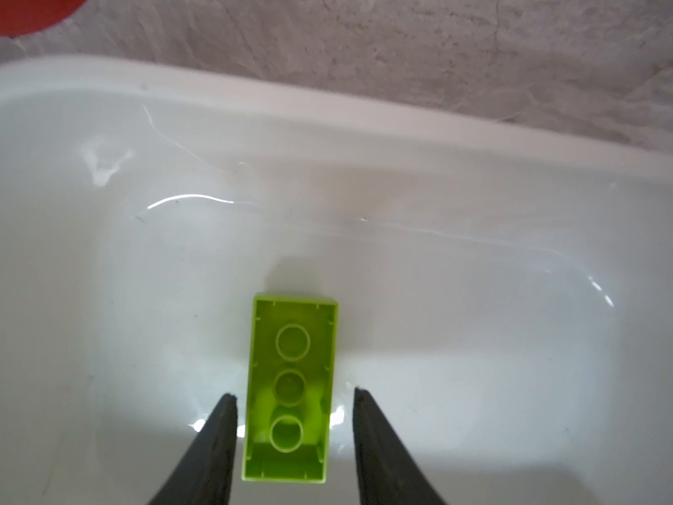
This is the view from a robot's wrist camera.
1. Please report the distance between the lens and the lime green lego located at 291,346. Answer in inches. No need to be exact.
Approximately 4 inches
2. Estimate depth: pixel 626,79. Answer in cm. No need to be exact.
Approximately 14 centimeters
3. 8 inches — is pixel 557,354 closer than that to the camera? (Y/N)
Y
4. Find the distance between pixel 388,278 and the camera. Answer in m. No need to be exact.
Approximately 0.12 meters
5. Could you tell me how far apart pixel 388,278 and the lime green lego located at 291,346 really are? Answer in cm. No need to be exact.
Approximately 5 centimeters
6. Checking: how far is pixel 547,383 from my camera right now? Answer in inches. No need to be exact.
Approximately 5 inches
